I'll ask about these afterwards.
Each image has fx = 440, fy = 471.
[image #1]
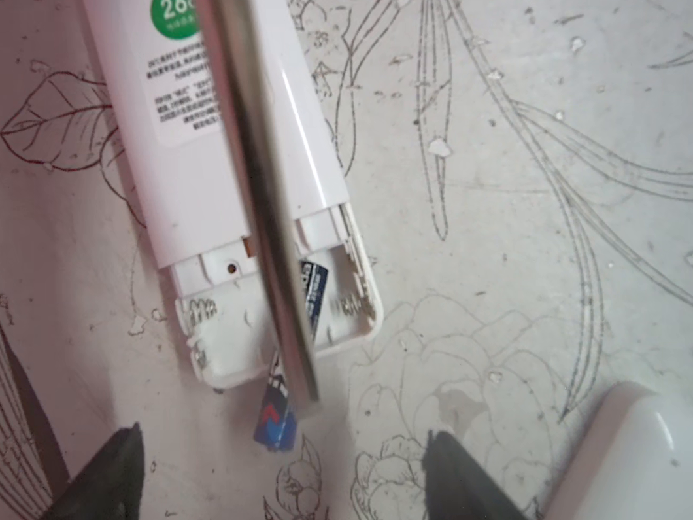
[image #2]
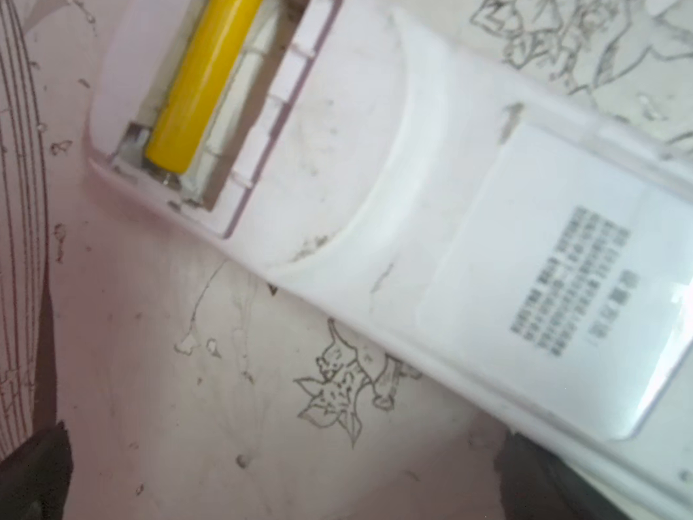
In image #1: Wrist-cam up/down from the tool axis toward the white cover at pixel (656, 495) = Down
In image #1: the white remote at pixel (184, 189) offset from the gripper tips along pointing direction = 4 cm
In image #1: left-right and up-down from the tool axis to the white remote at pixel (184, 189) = Left: 2 cm and up: 4 cm
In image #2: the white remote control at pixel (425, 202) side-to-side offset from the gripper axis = Right: 3 cm
